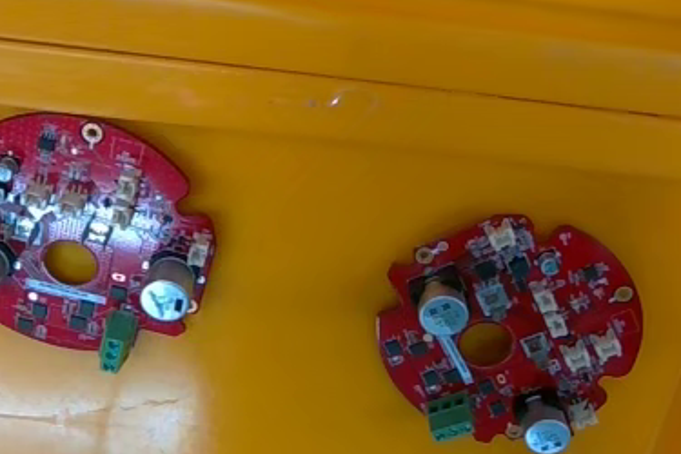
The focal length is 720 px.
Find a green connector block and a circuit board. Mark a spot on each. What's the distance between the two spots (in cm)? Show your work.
Green connector block: at (445, 418), depth ≈ 26.1 cm
Circuit board: at (563, 315), depth ≈ 24.6 cm
Gap across the image ≈ 5.5 cm
Depth gap = 26.1 - 24.6 = 1.5 cm
Total distance = √(gap across the image² + depth gap²) = √(5.5² + 1.5²) = 5.7 cm
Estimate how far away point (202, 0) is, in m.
0.159
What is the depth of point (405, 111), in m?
0.168
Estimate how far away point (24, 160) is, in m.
0.224
